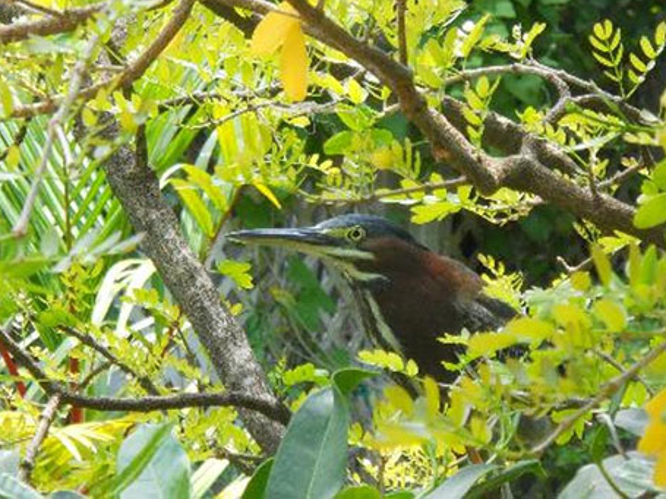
the green heron distance from lens ... 158 cm
distance the thick branch located at (x=188, y=271) to the green heron located at (x=397, y=284) ... 37 cm
range to the thick branch located at (x=188, y=271) ... 123 cm
